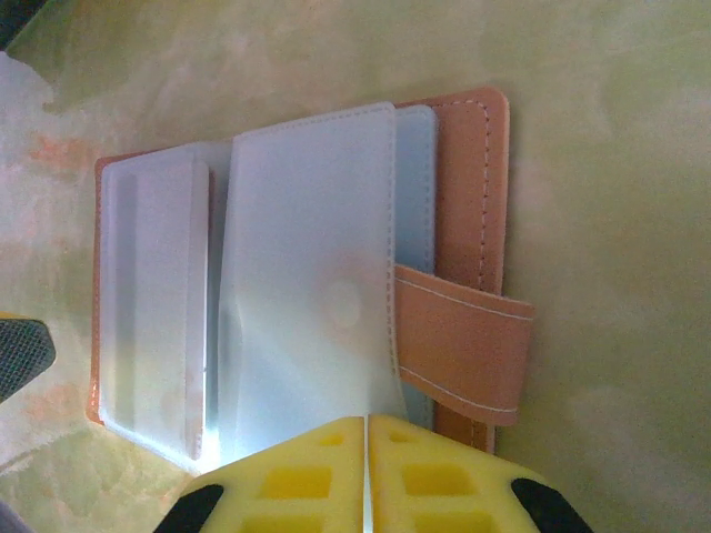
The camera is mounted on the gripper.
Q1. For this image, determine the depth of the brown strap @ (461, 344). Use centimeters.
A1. 7.5 cm

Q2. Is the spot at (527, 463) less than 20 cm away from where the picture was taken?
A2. yes

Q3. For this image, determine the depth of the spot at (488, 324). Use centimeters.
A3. 7.2 cm

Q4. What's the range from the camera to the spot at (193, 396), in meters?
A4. 0.124 m

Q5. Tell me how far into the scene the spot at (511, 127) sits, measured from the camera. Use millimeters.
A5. 84 mm

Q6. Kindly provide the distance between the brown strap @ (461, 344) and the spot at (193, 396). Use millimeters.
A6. 85 mm

